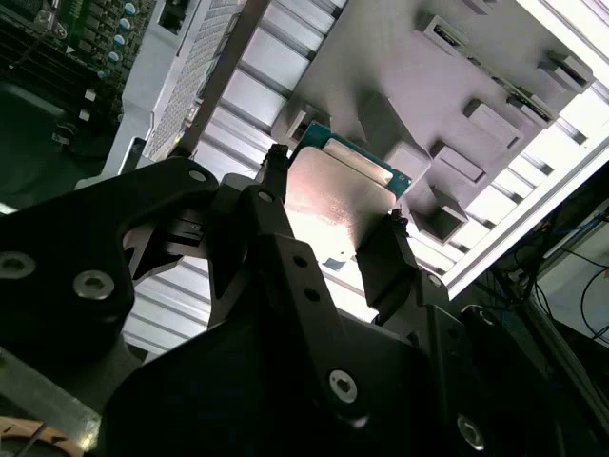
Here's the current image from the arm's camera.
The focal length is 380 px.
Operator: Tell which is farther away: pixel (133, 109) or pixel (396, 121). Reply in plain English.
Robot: Of the two, pixel (133, 109) and pixel (396, 121), the farther is pixel (396, 121).
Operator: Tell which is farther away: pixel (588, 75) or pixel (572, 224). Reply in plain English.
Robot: Of the two, pixel (588, 75) and pixel (572, 224), the farther is pixel (572, 224).
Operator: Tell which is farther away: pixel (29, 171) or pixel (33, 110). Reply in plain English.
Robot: Of the two, pixel (29, 171) and pixel (33, 110), the farther is pixel (33, 110).
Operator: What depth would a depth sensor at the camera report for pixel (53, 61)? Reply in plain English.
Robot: The estimated depth of pixel (53, 61) from the camera is 31.6 centimeters.
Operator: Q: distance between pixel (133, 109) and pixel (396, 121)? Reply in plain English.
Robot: Pixel (133, 109) and pixel (396, 121) are 17.1 centimeters apart.
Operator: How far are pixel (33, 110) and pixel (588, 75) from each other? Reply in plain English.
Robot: A straight line from pixel (33, 110) to pixel (588, 75) would be 47.3 centimeters long.
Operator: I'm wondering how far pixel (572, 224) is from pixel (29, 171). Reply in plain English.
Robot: Pixel (29, 171) and pixel (572, 224) are 138.9 centimeters apart.
